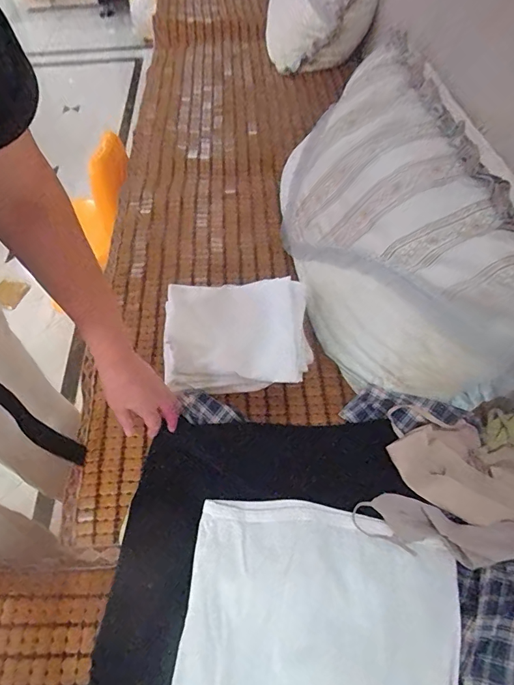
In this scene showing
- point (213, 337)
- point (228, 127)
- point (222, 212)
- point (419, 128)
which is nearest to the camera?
point (213, 337)

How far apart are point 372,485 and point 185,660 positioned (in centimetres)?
33.5

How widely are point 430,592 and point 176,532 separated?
341 millimetres

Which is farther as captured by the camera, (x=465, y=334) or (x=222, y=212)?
(x=222, y=212)

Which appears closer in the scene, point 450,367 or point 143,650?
point 143,650

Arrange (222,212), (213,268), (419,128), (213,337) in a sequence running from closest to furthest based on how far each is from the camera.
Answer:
(213,337) < (419,128) < (213,268) < (222,212)

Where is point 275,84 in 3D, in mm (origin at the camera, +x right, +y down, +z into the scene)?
(55, -802, 1431)

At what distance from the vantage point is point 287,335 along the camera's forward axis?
2.354ft

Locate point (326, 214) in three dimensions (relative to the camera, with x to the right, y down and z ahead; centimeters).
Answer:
(12.7, -23.2, 82.3)

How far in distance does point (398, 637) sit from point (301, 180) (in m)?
0.794

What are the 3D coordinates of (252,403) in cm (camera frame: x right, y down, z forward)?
(-0.8, 10.3, 72.0)

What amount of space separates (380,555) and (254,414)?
0.898 feet

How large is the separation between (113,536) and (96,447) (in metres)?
0.140

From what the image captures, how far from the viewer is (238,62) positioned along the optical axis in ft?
4.974

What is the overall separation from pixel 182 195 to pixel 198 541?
32.60 inches

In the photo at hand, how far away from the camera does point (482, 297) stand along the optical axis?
58.5 cm

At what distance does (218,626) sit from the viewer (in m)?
0.510

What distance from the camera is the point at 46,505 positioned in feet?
3.829

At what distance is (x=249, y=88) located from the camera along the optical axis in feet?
4.609

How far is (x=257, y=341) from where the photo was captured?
0.717 metres

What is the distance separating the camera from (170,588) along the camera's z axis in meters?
0.550

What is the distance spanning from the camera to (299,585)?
0.545 m

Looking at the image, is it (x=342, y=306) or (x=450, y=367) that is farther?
(x=342, y=306)
